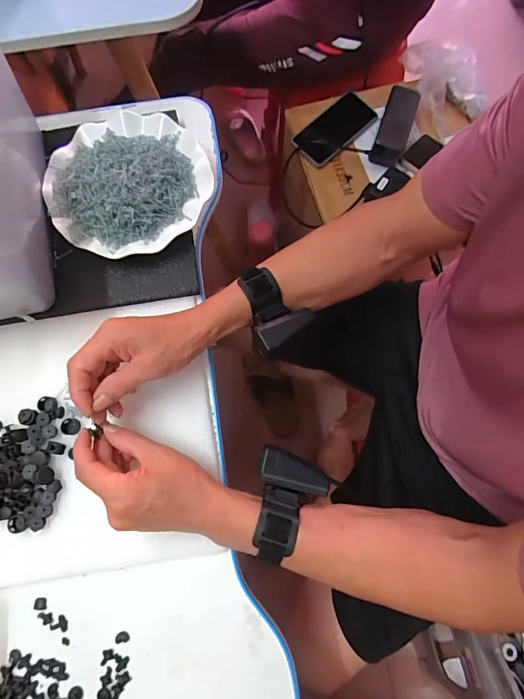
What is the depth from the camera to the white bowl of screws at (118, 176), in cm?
42.9
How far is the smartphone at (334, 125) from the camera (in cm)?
70.3
